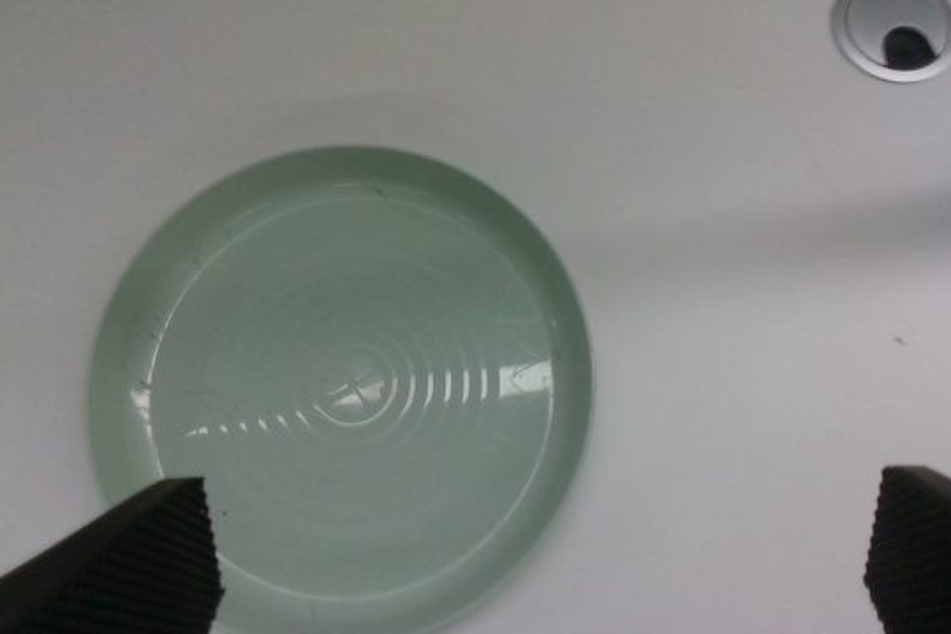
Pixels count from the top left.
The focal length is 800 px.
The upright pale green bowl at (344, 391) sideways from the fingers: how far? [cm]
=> 7.6 to the left
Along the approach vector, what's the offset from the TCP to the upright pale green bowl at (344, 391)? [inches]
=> 7.3
